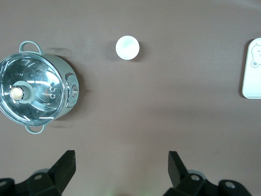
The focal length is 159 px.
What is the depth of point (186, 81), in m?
0.614
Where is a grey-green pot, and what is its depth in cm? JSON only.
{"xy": [34, 92], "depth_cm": 50.1}
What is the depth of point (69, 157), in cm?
13.8
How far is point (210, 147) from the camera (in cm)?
66.1
